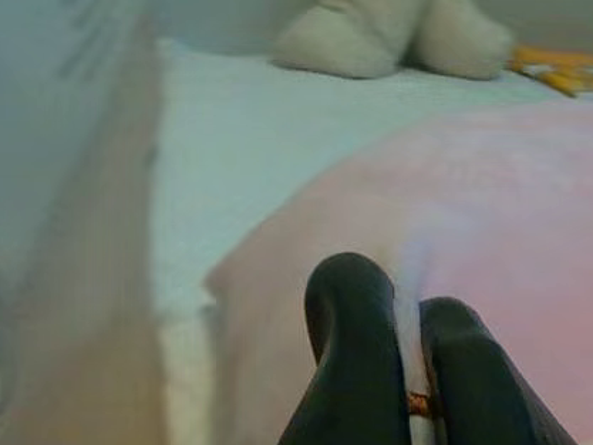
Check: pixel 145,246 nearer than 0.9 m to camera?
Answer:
yes
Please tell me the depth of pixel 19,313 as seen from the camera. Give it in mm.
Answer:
Estimated at 285 mm.
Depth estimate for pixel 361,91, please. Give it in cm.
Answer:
Depth: 97.2 cm.
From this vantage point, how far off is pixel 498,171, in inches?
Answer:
Depth: 8.7 in.
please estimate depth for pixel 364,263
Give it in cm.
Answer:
9.7 cm or so.
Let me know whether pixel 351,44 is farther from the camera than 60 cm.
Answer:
yes
